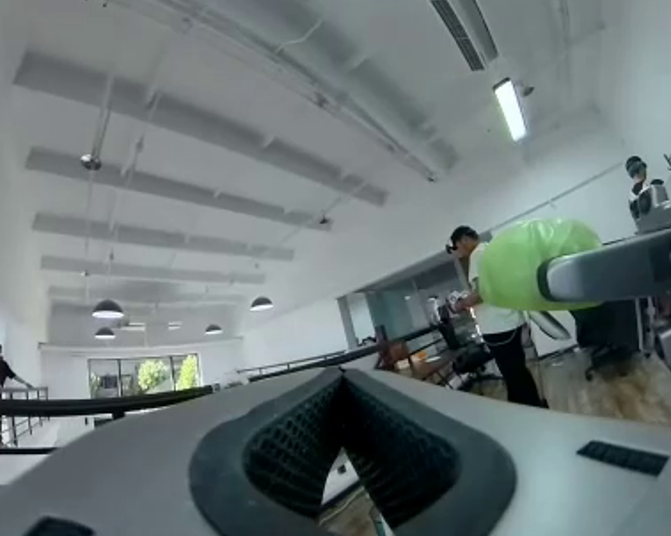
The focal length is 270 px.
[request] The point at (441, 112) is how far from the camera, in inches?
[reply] 117.3 in
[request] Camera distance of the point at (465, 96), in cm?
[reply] 272.2 cm
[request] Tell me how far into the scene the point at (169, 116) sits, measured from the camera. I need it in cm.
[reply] 227.9 cm
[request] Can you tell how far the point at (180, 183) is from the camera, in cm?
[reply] 360.9 cm
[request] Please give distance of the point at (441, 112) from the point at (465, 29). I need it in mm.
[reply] 1770 mm
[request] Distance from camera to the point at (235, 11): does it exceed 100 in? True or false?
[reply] False
